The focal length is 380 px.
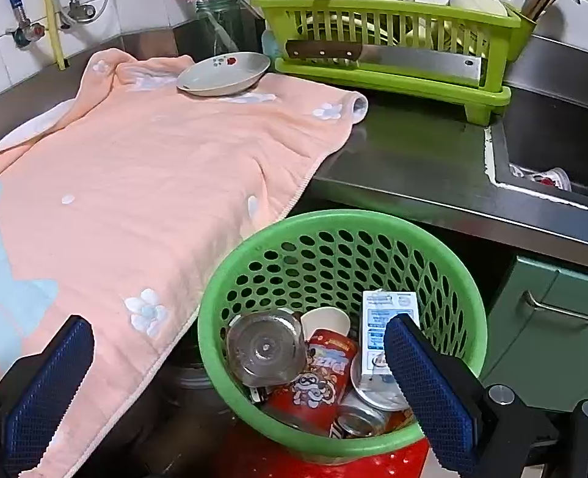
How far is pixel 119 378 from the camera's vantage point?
0.271 meters

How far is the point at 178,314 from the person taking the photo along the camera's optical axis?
1.096ft

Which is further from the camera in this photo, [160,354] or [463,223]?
[463,223]

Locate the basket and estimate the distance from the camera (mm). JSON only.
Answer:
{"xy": [451, 264], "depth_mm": 370}

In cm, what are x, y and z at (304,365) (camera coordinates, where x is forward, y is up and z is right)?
(30.4, -10.6, 1.1)

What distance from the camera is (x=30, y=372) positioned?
71 millimetres

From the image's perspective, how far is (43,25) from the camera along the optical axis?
0.498 meters

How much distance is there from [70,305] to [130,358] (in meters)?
0.080

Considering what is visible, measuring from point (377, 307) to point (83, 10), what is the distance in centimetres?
76.3

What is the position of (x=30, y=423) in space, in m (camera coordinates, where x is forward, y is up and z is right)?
(0.062, -0.044, -0.057)

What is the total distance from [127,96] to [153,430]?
77.3 cm

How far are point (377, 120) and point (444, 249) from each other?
25.0 cm

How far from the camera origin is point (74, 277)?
0.322 metres

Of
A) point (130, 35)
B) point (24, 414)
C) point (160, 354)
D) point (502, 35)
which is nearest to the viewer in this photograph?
point (24, 414)

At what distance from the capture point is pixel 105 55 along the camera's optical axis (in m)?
0.682

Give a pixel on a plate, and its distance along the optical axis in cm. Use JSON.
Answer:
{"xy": [223, 74], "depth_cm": 69.0}

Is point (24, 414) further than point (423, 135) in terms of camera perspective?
No

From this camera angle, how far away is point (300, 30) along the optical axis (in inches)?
21.23

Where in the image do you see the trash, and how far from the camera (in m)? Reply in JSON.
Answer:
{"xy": [317, 380], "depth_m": 0.377}

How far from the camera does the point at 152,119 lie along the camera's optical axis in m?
0.577
